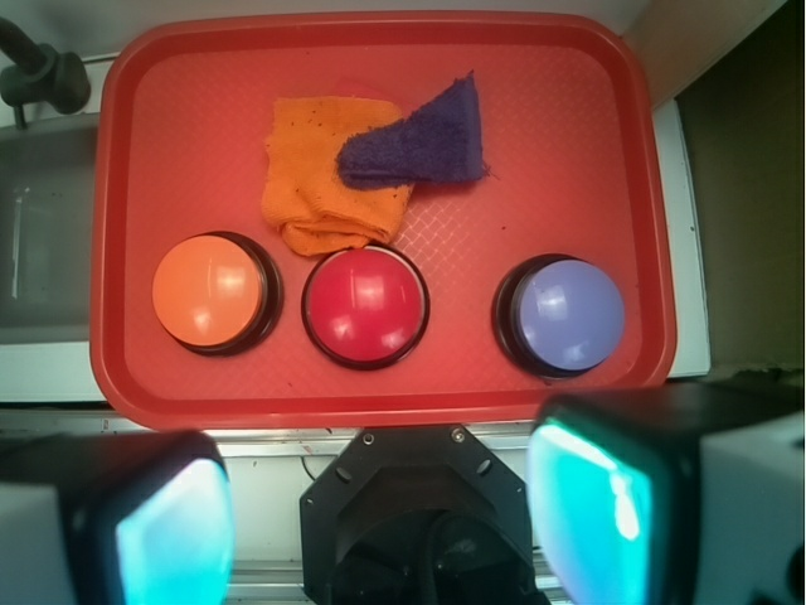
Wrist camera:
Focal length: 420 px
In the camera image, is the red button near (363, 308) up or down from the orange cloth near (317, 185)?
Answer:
down
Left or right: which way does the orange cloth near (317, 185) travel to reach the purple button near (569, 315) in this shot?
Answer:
right
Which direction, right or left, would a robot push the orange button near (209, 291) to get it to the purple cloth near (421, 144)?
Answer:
right
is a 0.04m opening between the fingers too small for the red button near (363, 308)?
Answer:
Yep
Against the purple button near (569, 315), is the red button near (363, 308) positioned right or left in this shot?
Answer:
left
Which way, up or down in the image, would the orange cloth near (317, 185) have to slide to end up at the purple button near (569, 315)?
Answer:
down
